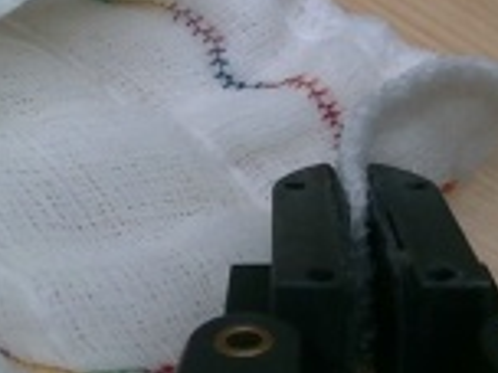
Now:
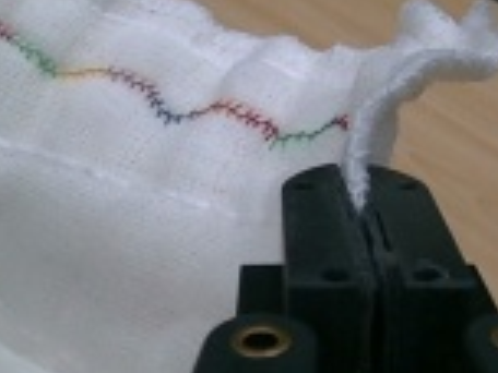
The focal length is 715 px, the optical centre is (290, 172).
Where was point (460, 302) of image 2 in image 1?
on the gripper
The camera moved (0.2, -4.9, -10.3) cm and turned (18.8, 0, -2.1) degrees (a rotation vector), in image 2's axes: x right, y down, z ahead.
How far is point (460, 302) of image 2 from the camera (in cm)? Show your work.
In image 1: it moves with the camera, so can't triangulate
Estimated depth ≈ 7.5 cm
